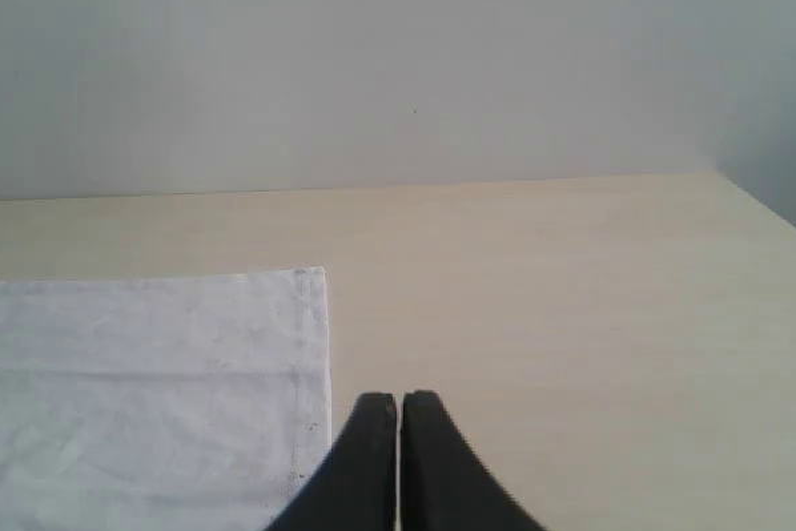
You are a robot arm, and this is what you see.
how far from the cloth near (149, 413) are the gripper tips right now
roughly 31.3 cm
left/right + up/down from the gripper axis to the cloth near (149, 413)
left by 14.4 cm, down by 14.8 cm
